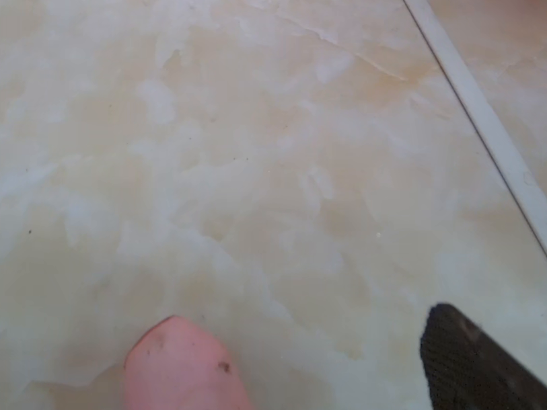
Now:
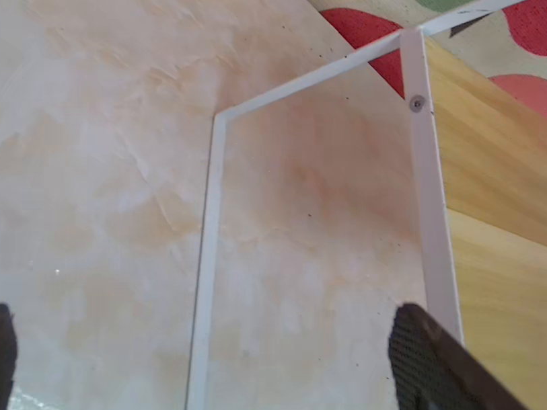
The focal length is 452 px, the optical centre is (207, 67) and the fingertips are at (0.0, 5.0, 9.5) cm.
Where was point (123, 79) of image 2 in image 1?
out of view
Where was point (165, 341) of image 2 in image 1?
[467, 196]
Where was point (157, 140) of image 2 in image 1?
[331, 8]
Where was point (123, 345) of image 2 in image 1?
[408, 213]
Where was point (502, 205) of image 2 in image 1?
out of view
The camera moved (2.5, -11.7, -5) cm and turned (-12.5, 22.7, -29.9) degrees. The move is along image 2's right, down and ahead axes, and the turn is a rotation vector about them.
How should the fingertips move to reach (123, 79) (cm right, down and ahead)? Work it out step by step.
In image 1: out of view, so can't triangulate
Depth ≈ 30.0 cm
Right of the camera = (x - centre x) × depth / focal length = (123 - 207) × 30.0 / 452 = -5.6 cm
Down from the camera = (y - centre y) × depth / focal length = (79 - 67) × 30.0 / 452 = 0.8 cm
Offset = (right, down, depth) - fingertips = (-5.6, 0.8, 30.0) - (0.0, 5.0, 9.5) = (-5.6, -4.2, 20.5) cm
If I closed now, would that point be between the fingertips? no
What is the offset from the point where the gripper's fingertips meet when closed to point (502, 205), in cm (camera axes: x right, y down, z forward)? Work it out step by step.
In image 1: out of view, so can't triangulate
Depth ≈ 21.4 cm
Right of the camera ≈ 14.0 cm
Down from the camera ≈ 6.1 cm
Offset = (right, down, depth) - fingertips = (14.0, 6.1, 21.4) - (0.0, 5.0, 9.5) = (14.0, 1.1, 11.9) cm
If I closed now, would that point be between the fingertips? no
